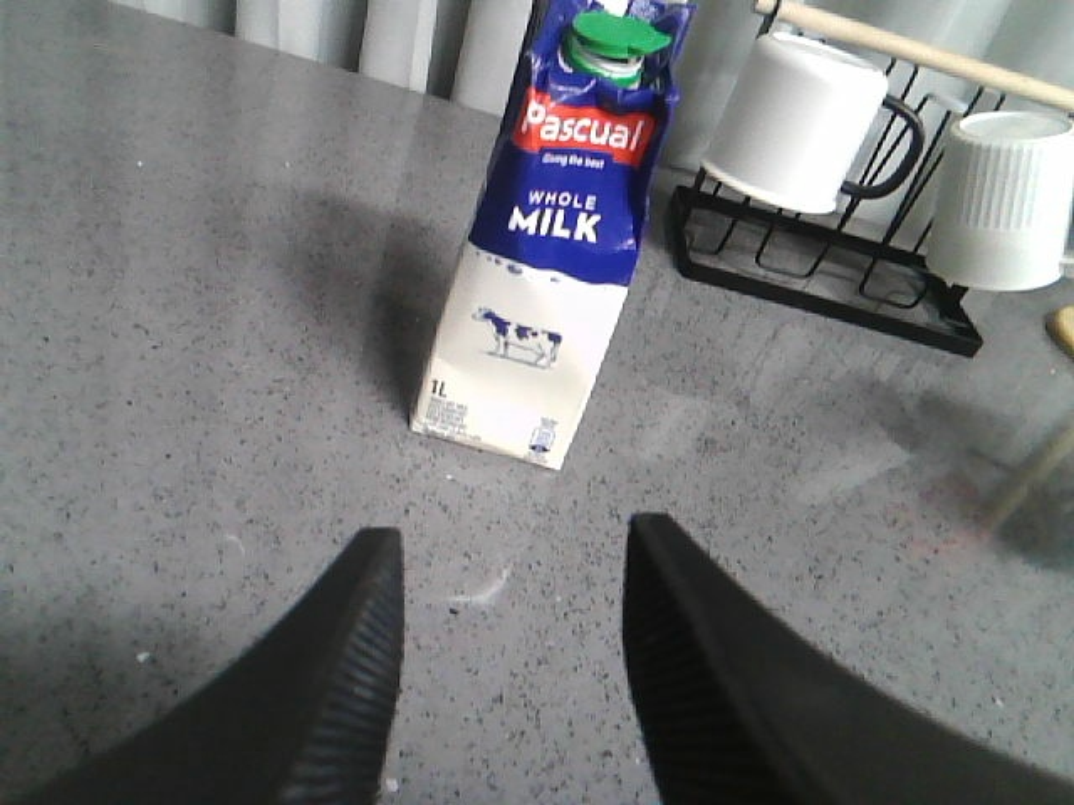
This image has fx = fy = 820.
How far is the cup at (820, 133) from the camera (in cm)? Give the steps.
Real span ≈ 12.1 cm
Edges: (731, 95), (910, 172)
Span in pixels = √((910 - 731)² + (172 - 95)²) = 195 px
Depth = focal length × real span / span in pixels = 820 × 12.1 / 195 = 50.9 cm
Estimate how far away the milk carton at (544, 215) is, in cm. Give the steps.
Real span ≈ 6.3 cm
Edges: (482, 197), (639, 244)
Span in pixels = √((639 - 482)² + (244 - 197)²) = 164 px
Depth = focal length × real span / span in pixels = 820 × 6.3 / 164 = 31.5 cm
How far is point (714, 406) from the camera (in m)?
0.46
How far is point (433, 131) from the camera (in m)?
0.65
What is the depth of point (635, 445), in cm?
41.6
